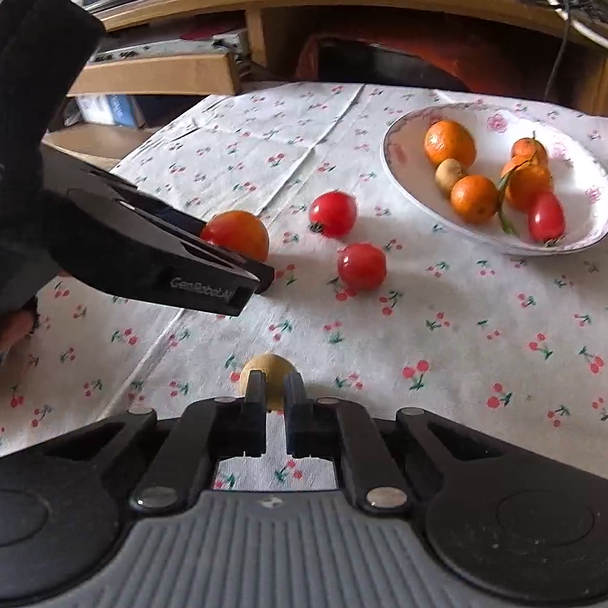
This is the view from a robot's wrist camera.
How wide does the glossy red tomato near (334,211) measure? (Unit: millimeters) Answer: The glossy red tomato near (334,211): about 30 millimeters.
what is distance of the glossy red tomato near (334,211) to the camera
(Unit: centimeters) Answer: That's 23.8 centimeters.
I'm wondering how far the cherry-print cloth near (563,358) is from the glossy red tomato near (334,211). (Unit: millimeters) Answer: roughly 165 millimeters
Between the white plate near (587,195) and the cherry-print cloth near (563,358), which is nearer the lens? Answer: It looks like the cherry-print cloth is nearer.
